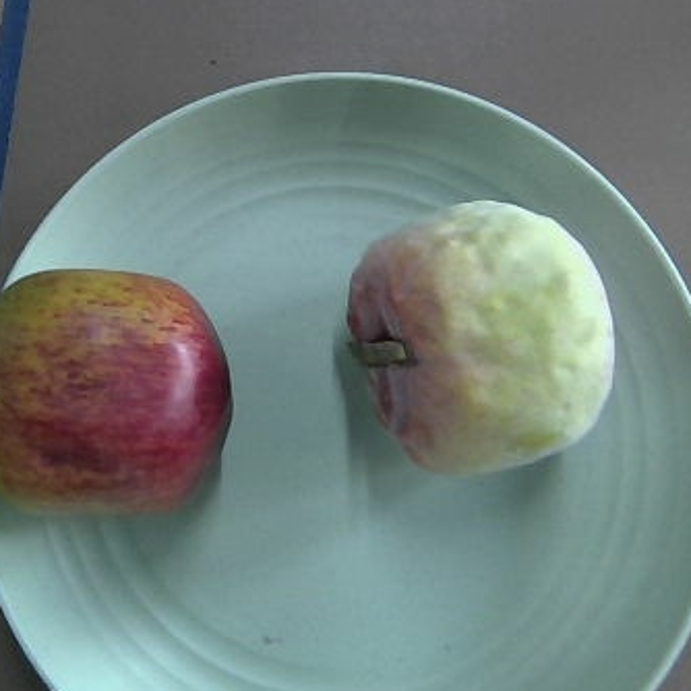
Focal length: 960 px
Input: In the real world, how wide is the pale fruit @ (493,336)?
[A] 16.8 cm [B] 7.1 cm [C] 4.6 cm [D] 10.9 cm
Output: [B]
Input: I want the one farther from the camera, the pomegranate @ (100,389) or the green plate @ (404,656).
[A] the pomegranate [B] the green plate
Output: [B]
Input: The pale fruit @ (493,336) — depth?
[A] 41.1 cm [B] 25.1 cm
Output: [B]
